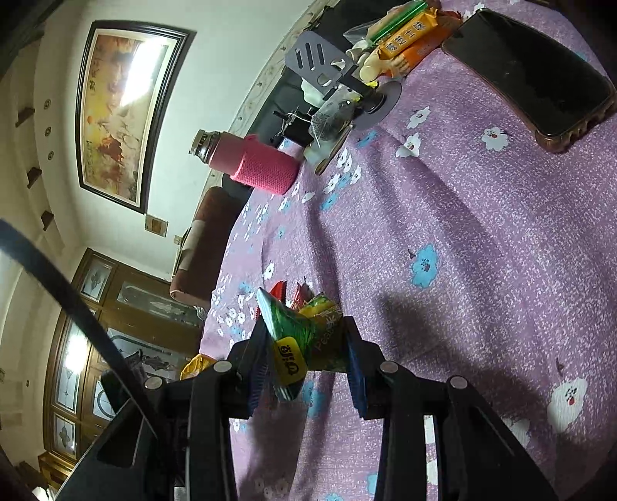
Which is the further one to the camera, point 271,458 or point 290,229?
point 290,229

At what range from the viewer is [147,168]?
5.300ft

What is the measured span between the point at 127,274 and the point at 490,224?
147.38 inches

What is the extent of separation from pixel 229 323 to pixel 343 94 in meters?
0.395

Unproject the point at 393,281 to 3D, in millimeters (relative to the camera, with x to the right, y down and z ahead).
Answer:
(52, 12, 135)

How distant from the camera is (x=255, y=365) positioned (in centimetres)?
8.0

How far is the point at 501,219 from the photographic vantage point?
0.082m

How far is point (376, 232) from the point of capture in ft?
0.524

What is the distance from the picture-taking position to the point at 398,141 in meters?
0.164

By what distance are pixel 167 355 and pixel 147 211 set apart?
1869mm

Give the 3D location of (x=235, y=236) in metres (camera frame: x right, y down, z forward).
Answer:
(-0.209, -0.070, 0.675)

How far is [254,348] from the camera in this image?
3.47 inches

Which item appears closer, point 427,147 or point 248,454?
point 427,147

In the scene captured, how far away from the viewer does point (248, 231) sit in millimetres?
554

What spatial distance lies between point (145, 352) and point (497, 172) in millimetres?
3437

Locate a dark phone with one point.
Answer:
(532, 73)

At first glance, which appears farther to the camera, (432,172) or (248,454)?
(248,454)

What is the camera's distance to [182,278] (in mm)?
1342
